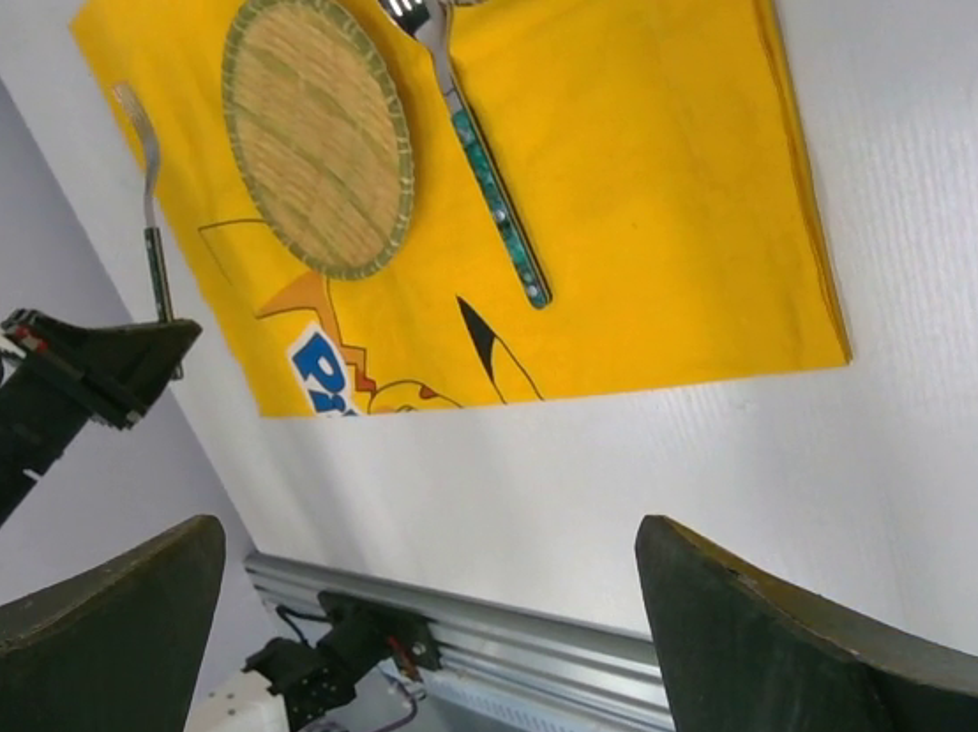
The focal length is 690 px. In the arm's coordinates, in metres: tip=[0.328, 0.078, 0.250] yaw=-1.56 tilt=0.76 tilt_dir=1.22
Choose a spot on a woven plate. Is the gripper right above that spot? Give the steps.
Woven plate: at (311, 101)
Where the gripper would land: (797, 240)
Gap right in the image ≈ -0.306 m
Gap up in the image ≈ 0.014 m
Image right, in the arm's axes = (cos(yaw), sin(yaw)) = (cos(-1.56), sin(-1.56)) = (0.011, -1.000)
Image up, in the arm's axes = (-sin(yaw), cos(yaw)) = (1.000, 0.011)
Move = gap right * image right + gap up * image up = -0.306 * (0.011, -1.000) + 0.014 * (1.000, 0.011) = (0.011, 0.306) m
Target = tip + move = (0.328, 0.078) + (0.011, 0.306) = (0.339, 0.384) m
Length of the move = sqrt(0.011^2 + 0.306^2) = 0.306 m
Lined up (within 0.02 m)? 0.306 >= 0.02, so no
